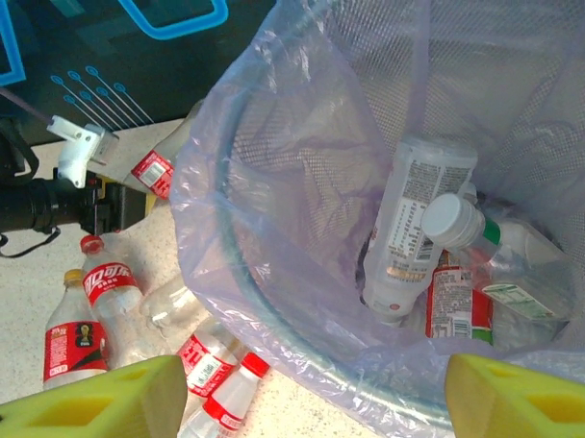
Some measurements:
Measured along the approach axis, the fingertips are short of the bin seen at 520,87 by 8.9 inches.
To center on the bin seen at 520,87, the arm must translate right.
